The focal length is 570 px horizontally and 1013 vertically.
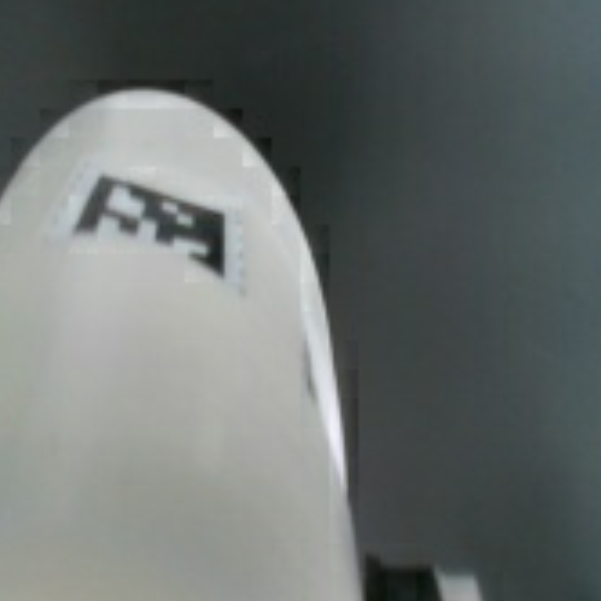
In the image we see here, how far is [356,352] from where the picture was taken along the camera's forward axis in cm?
19.2

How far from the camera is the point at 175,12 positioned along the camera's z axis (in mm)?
176

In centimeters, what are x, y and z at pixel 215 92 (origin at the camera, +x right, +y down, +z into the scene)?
(-2.7, -3.7, 17.9)

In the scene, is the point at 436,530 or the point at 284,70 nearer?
the point at 284,70

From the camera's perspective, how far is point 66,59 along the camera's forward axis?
0.574 ft

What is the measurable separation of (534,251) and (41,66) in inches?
6.34

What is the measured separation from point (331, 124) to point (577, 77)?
0.266 feet

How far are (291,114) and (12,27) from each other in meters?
0.085

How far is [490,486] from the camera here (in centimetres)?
20.1

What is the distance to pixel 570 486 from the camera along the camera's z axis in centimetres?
20.3

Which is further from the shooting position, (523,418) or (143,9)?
(523,418)

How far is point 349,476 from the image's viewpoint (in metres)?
0.197

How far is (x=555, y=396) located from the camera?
19.9cm

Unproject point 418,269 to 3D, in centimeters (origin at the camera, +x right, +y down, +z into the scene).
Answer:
(3.9, -0.6, 19.0)

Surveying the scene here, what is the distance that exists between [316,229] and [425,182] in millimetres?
37

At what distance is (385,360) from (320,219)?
3.5 cm

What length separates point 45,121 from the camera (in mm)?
177

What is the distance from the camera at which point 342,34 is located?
18.0 cm

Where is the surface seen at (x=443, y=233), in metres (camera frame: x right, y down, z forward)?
(0.048, -0.013, 0.190)

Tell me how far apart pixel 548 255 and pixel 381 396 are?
6.2 cm
